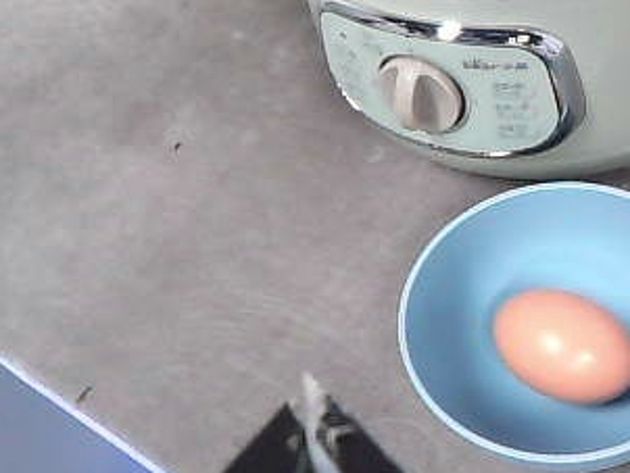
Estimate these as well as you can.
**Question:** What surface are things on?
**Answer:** They are on a plain greyish surface.

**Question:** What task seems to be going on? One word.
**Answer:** Cooking

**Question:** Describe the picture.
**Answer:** A blue bowl holding a brown egg sits beside a pale green appliance with a dial, with dark gripper tips at the bottom edge.

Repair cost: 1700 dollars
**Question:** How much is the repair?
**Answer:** The repair costs 1700 dollars.

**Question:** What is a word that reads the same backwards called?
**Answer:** It is called a palindrome.

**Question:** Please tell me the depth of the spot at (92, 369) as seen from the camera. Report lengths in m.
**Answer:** Approximately 0.475 m.

